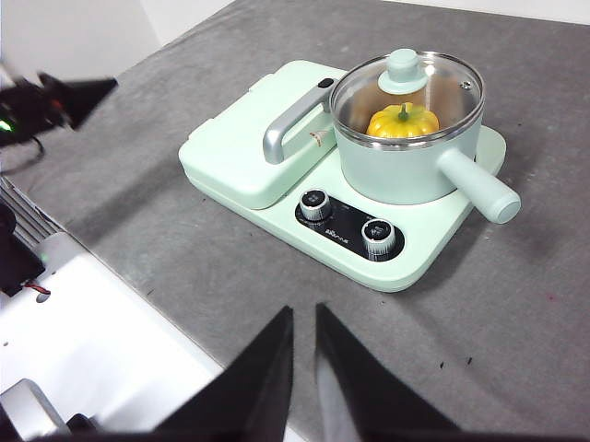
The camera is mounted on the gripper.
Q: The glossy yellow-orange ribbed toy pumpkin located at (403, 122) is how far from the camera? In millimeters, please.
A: about 473 millimeters
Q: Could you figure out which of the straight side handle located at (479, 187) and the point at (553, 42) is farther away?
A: the point at (553, 42)
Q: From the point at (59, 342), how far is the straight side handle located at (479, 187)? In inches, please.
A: about 19.4 inches
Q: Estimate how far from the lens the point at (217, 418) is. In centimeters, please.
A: about 6.9 centimeters
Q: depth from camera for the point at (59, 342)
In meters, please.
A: about 0.492 meters
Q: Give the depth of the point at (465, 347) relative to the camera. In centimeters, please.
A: about 39.9 centimeters
